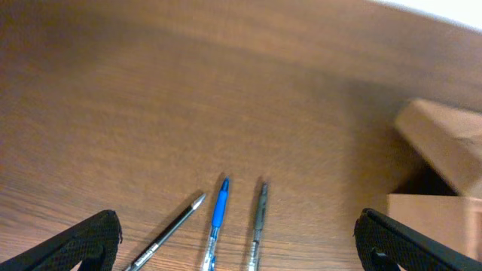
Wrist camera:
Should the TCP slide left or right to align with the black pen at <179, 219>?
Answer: left
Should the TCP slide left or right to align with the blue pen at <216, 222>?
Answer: left
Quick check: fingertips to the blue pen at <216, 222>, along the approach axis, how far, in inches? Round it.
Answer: 5 in
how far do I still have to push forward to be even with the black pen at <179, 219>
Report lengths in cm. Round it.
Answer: 14 cm
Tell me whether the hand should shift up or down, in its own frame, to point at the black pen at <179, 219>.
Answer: down
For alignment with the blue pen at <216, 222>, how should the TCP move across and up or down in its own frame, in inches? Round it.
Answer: left 1 in, down 5 in
